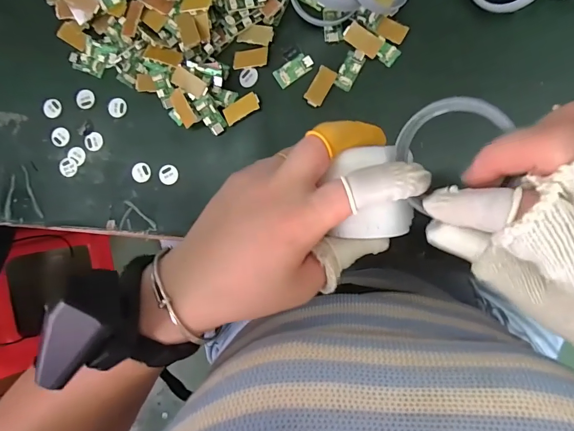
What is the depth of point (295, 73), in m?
0.310
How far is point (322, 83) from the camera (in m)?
0.313
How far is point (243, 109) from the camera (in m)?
0.318
